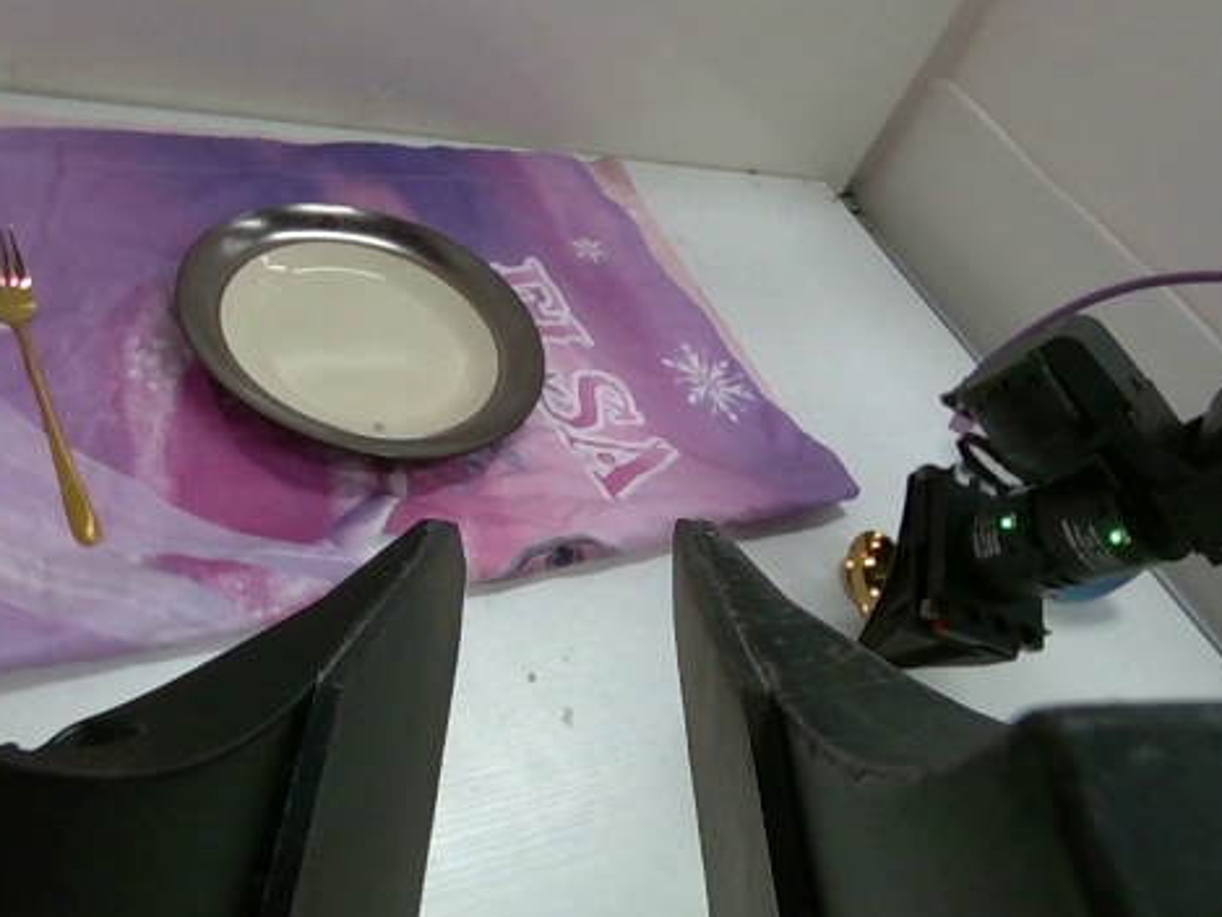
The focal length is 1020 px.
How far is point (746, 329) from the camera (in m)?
0.826
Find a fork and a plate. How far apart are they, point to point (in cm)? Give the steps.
Fork: at (6, 282), depth ≈ 55.1 cm
Plate: at (347, 321), depth ≈ 63.3 cm
Offset in the image plane ≈ 16.7 cm
Depth offset = 63.3 - 55.1 = 8.2 cm
Straight-line distance = √(offset in the image plane² + depth offset²) = √(16.7² + 8.2²) = 18.6 cm
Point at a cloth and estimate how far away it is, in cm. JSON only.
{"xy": [233, 517], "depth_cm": 51.1}
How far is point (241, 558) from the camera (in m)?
0.487
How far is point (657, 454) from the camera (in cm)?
66.7
